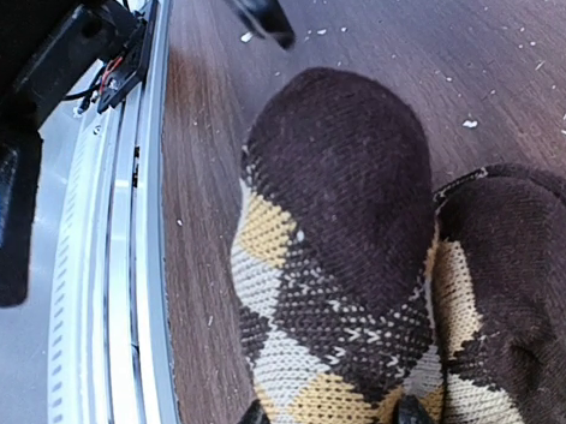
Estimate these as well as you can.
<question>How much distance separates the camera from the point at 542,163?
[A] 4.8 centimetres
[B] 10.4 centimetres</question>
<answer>[B]</answer>
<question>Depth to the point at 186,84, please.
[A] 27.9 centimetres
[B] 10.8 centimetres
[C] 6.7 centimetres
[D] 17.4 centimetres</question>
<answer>[A]</answer>
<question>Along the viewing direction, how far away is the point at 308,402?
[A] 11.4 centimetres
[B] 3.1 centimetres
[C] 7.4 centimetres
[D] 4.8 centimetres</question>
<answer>[C]</answer>
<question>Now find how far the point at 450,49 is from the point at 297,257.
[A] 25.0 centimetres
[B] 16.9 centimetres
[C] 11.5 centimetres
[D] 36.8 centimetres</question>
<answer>[C]</answer>
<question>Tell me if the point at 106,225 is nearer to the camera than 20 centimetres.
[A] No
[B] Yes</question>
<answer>[A]</answer>
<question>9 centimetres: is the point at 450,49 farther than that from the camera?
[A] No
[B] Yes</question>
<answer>[B]</answer>
